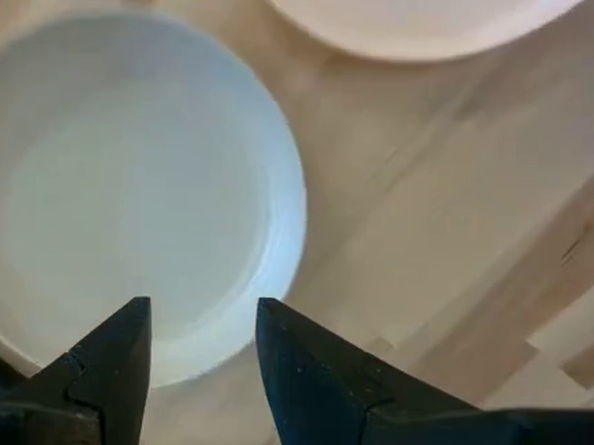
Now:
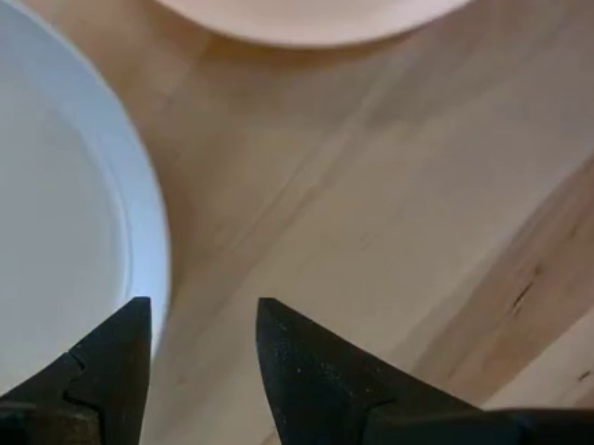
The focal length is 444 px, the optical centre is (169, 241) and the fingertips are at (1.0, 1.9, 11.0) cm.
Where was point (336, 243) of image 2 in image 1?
[420, 213]
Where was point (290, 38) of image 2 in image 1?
[397, 58]
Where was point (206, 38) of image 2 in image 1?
[326, 54]
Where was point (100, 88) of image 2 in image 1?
[263, 93]
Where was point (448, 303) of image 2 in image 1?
[506, 258]
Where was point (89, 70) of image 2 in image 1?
[254, 79]
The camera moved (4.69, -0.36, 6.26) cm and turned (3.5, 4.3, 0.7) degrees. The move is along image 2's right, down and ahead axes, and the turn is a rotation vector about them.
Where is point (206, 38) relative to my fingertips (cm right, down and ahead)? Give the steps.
Match in image 1: (326, 54)
Lens distortion: small
With the camera's turn undone = (326, 54) rotated by (-3.5, -4.3, -0.7) degrees = (284, 87)
Parallax in x = 284 − 206 = 78 px
Pixels from centre = 284 − 169 = 115 px
Depth = (focal length × move right − pixels from centre × move ahead) / parallax = (444 × 4.69 − 115 × 6.26) / 78 = (2082.36 − 719.9) / 78 = 1362.46 / 78 = 17.5 cm
Right of the camera = (x − centre x) × depth / focal length = (206 − 169) × 17.5 / 444 = 1.5 cm
Down from the camera = (y − centre y) × depth / focal length = (38 − 241) × 17.5 / 444 = -8.0 cm
Offset = (right, down, depth) − fingertips = (1.5, -8.0, 17.5) − (1.0, 1.9, 11.0) = (0.5, -9.9, 6.5) cm
Would closing now pinch that exact spot? no
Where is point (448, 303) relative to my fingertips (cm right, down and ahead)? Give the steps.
Match in image 1: (506, 258)
Lens distortion: small
With the camera's turn undone = (506, 258) rotated by (-3.5, -4.3, -0.7) degrees = (458, 280)
Parallax in y = 280 − 303 = -23 px
Pixels from centre = 280 − 241 = 39 px
Depth = (focal length × move down − pixels from centre × move ahead) / parallax = (444 × (-0.36) − 39 × 6.26) / (-23) = (-159.84 − 244.14) / (-23) = -403.98 / (-23) = 17.6 cm
Right of the camera = (x − centre x) × depth / focal length = (448 − 169) × 17.6 / 444 = 11.1 cm
Down from the camera = (y − centre y) × depth / focal length = (303 − 241) × 17.6 / 444 = 2.5 cm
Offset = (right, down, depth) − fingertips = (11.1, 2.5, 17.6) − (1.0, 1.9, 11.0) = (10.1, 0.6, 6.6) cm
Would closing now pinch that exact spot? no
